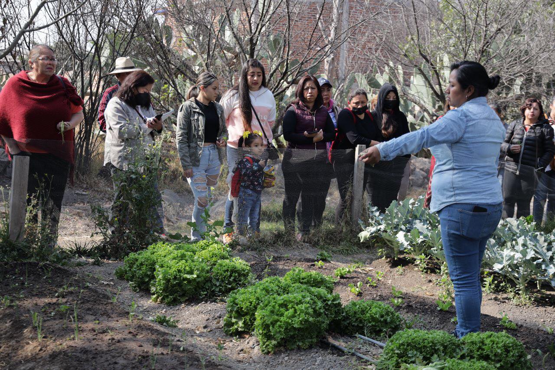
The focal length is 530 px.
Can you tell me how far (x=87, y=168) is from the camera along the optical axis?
32.2 ft

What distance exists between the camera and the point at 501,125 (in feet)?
12.4

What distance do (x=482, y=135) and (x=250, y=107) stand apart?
3737 mm

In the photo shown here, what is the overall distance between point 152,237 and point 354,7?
823 cm

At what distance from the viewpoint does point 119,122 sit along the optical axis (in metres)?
6.14

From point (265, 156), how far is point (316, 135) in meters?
0.78

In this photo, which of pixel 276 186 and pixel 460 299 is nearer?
pixel 460 299

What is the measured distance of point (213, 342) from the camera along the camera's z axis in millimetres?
4102

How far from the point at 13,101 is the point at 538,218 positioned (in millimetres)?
7206

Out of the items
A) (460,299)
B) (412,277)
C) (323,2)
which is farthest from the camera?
(323,2)

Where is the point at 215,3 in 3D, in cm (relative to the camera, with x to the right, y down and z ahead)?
(-104, -304, 884)

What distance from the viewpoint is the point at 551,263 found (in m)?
5.16

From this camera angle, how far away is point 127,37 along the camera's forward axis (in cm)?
937

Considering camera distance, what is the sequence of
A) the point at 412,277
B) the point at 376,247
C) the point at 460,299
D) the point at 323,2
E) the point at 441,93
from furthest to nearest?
the point at 441,93, the point at 323,2, the point at 376,247, the point at 412,277, the point at 460,299

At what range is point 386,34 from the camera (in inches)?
433

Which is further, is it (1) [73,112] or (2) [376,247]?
(2) [376,247]

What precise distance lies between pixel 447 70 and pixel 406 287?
7468mm

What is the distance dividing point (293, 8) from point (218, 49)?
164 cm

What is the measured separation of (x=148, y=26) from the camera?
895cm

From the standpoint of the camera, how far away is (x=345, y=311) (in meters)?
4.29

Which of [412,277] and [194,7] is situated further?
[194,7]

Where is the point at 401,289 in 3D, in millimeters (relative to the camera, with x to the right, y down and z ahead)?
(1347, 1132, 5727)

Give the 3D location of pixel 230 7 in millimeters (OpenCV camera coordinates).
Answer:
(-766, -2868, 8492)
